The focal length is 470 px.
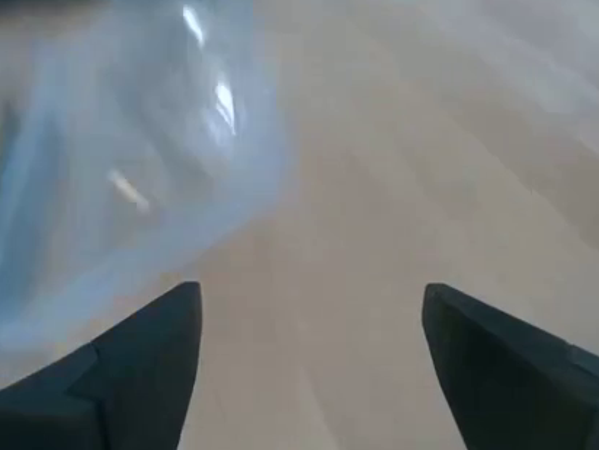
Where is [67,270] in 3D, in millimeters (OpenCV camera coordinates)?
(-111, 22, 220)

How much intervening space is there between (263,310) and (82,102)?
0.215 metres

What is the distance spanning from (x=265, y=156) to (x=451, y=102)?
125mm

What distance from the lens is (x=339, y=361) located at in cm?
18.4

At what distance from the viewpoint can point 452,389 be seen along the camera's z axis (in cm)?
9.5

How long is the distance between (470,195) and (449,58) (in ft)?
0.468

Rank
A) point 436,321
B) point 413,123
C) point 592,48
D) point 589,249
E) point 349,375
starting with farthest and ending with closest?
1. point 592,48
2. point 413,123
3. point 589,249
4. point 349,375
5. point 436,321

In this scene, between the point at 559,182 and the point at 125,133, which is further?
the point at 125,133

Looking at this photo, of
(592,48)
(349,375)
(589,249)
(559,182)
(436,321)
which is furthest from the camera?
(592,48)

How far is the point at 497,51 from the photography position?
34.8cm

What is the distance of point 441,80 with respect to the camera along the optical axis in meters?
0.323

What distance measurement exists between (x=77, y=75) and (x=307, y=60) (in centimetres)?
17.1

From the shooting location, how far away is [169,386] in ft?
0.255

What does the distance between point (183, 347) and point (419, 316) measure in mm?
134

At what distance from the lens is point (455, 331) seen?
0.309 ft

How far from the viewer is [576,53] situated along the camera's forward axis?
1.118ft

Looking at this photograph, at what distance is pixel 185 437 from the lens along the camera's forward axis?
0.166 m

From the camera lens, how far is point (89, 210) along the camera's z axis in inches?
9.75

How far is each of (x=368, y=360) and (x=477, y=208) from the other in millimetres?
102

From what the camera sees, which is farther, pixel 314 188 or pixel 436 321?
pixel 314 188

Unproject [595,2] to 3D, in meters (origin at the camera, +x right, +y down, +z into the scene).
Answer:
(0.240, -0.181, 0.396)

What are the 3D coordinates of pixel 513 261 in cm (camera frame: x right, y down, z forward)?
(9.6, 1.6, 21.6)

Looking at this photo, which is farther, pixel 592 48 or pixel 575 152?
pixel 592 48
